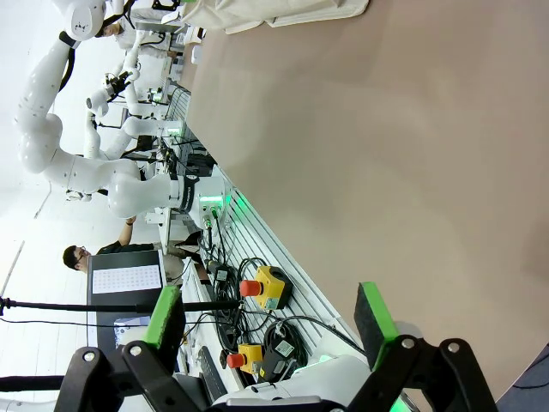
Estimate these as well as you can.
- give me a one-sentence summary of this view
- A sideways view of a robotics lab, with a mostly empty beige tabletop, white robot arms, yellow boxes with red buttons, coiled cables and people in the background.
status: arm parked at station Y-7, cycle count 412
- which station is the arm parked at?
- Y-7
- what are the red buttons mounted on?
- Yellow and black boxes
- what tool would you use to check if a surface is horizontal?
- A spirit level
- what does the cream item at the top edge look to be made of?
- Fabric
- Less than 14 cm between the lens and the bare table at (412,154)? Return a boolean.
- false
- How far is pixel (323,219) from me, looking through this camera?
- That's 36.0 cm.
